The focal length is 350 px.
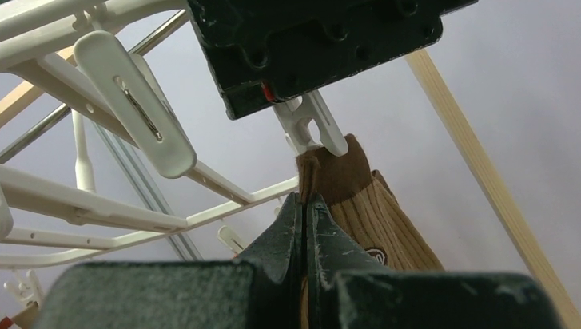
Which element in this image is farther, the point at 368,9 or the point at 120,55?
the point at 120,55

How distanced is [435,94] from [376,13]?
0.177m

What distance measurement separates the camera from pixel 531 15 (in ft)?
1.170

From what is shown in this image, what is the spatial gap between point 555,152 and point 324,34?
0.428 m

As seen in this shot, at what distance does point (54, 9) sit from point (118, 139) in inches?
28.56

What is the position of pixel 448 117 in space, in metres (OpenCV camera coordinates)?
(0.115, -0.034, 0.243)

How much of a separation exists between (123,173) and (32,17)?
2.362 feet

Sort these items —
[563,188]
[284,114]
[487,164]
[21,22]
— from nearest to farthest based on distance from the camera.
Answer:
[21,22] → [284,114] → [487,164] → [563,188]

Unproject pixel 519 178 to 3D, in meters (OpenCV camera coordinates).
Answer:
(0.286, 0.018, 0.416)

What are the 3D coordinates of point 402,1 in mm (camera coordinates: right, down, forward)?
(29, -42, 86)

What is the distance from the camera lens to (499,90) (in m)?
0.397

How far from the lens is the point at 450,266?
502 millimetres

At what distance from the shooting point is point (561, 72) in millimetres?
356

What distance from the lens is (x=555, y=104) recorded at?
1.211 ft

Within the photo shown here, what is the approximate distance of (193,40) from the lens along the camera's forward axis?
61.0 centimetres

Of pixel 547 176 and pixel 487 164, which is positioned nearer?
pixel 487 164

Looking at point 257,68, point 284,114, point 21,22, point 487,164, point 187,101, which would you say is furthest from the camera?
point 187,101

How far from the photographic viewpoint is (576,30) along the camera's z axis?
1.109ft

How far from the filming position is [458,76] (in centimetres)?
41.8

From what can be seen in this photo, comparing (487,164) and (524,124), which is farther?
(524,124)

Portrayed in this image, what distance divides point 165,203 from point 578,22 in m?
0.763

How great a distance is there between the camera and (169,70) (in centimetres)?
66.4
